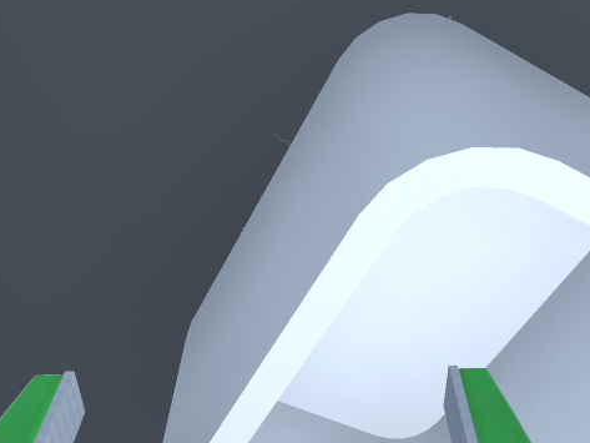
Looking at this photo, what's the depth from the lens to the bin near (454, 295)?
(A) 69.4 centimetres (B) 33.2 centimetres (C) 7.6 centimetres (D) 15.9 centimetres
D
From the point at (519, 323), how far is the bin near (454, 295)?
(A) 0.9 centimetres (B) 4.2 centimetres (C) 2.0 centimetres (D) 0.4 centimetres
C
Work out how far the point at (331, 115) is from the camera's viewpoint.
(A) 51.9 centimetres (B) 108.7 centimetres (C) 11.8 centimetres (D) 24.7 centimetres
C
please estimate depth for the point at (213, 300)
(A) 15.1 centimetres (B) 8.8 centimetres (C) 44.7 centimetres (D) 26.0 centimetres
A
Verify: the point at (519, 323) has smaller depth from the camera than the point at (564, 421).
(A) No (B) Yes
A
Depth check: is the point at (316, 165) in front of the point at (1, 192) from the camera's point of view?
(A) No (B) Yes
B
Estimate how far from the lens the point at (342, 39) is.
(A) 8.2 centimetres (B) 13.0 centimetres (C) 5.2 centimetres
B
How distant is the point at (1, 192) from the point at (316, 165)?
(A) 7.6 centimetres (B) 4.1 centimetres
A
